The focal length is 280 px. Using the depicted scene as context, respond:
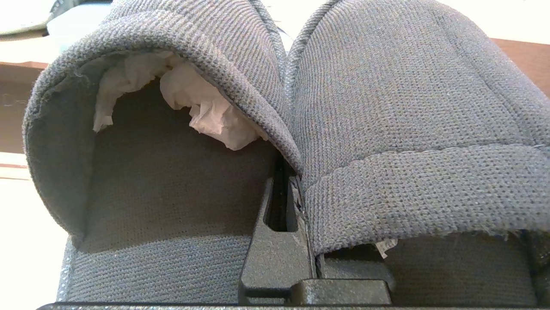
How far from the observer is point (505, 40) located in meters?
0.657

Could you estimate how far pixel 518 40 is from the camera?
65.9 cm
